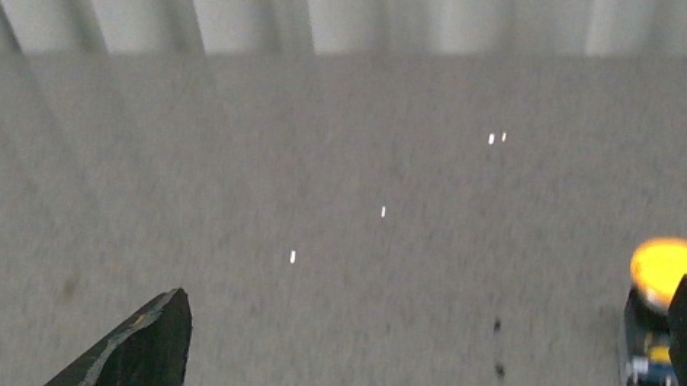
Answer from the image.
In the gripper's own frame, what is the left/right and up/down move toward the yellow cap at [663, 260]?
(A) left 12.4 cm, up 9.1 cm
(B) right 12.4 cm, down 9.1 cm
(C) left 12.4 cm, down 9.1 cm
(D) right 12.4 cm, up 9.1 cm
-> (B) right 12.4 cm, down 9.1 cm
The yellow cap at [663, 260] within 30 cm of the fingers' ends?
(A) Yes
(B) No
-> (A) Yes
